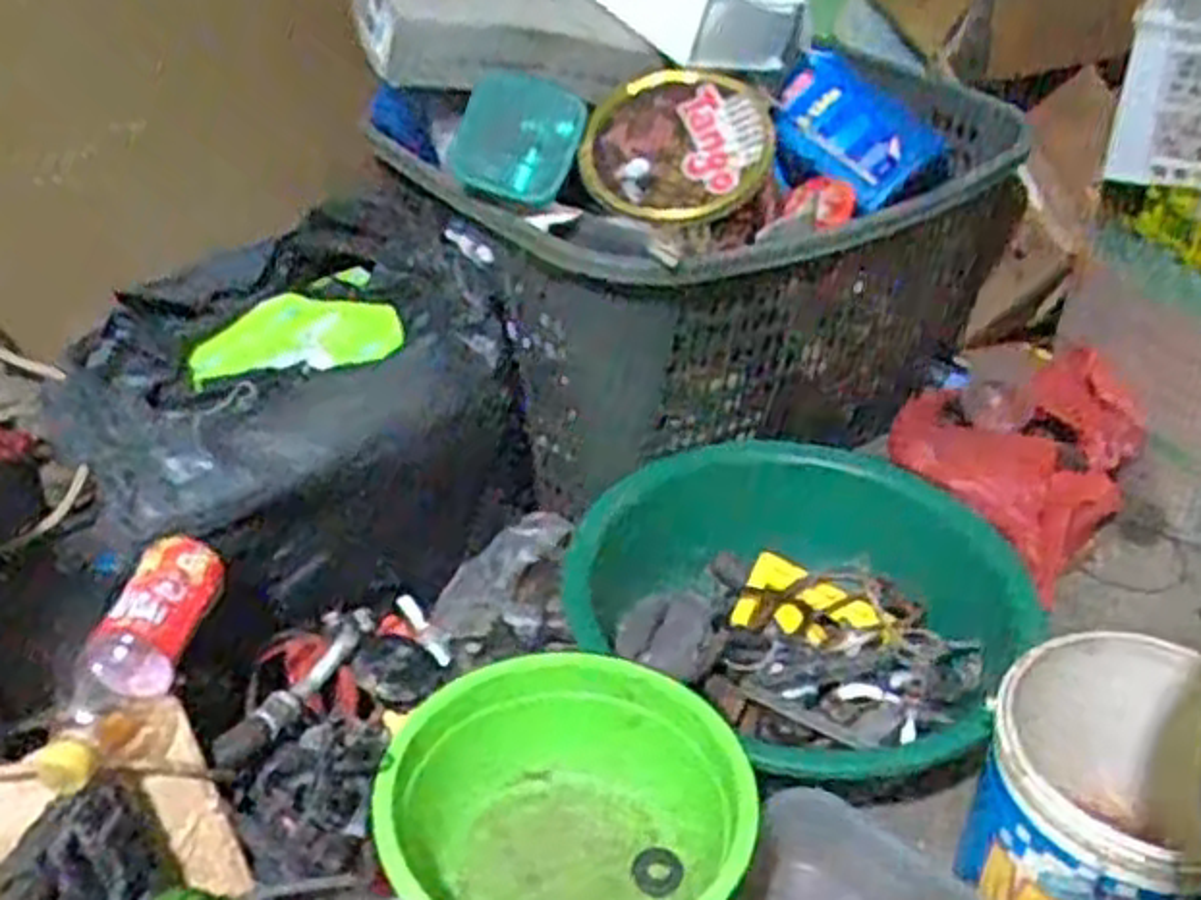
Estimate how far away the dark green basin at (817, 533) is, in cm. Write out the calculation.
Opposite edges: (563, 611), (1044, 611)
True span: about 39.2 cm
Span in pixels = 1044 - 563 = 481 px
Focal length: about 1180 px
Distance = focal length * true span / span in pixels = 1180 * 39.2 / 481 = 96.2 cm
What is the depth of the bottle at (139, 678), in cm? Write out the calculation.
Opposite edges: (194, 537), (60, 794)
True span: about 18.4 cm
Span in pixels = sqrt((194 - 60)^2 + (794 - 537)^2) = 290 px
Distance = focal length * true span / span in pixels = 1180 * 18.4 / 290 = 74.9 cm
